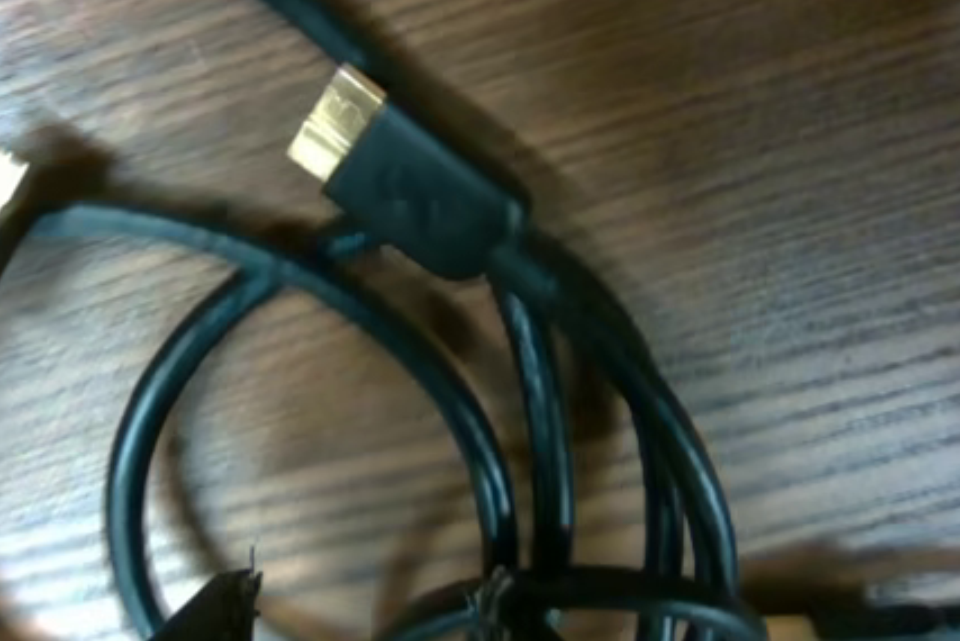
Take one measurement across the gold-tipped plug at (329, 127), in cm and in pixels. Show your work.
Physical size: about 1.4 cm
Endpoints: (301, 166), (367, 78)
Apparent size = sqrt((367 - 301)^2 + (166 - 78)^2) = 110 px
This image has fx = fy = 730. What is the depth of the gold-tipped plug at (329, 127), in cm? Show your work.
Depth = focal length * physical size / apparent size = 730 * 1.4 / 110 = 9.3 cm
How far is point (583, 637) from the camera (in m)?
0.128
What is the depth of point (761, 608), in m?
0.129
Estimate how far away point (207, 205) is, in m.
0.100
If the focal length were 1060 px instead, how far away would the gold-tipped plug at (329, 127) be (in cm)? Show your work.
Depth = focal length * physical size / apparent size = 1060 * 1.4 / 110 = 13.5 cm
